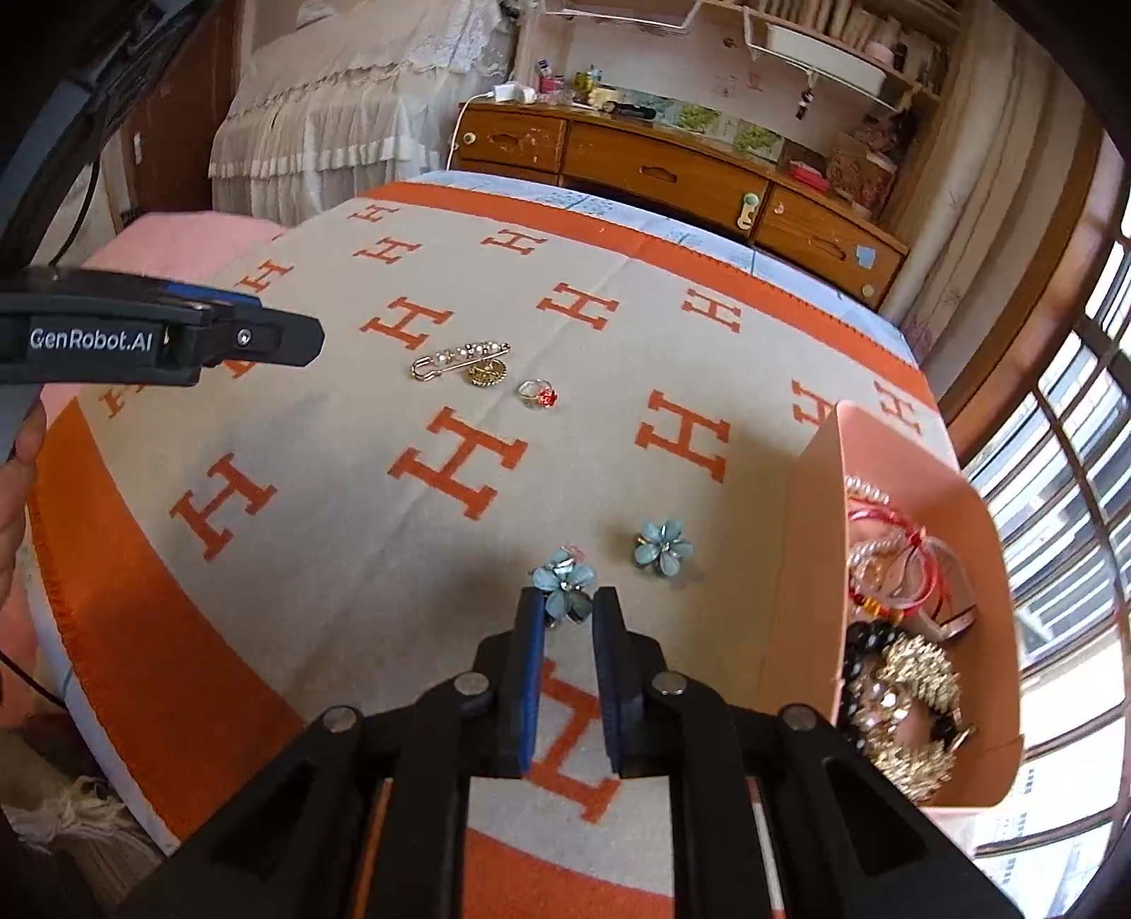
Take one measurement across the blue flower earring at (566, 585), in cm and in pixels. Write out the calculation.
True span: about 2.5 cm
Edges: (553, 553), (581, 623)
Span in pixels = sqrt((581 - 553)^2 + (623 - 553)^2) = 75 px
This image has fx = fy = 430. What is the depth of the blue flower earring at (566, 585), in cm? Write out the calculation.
Distance from the camera = focal length * true span / span in pixels = 430 * 2.5 / 75 = 14.3 cm
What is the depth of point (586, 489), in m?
0.179
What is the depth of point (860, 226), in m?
0.638
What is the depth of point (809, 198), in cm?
66.2
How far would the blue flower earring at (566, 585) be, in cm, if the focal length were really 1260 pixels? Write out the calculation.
Distance from the camera = focal length * true span / span in pixels = 1260 * 2.5 / 75 = 42.0 cm
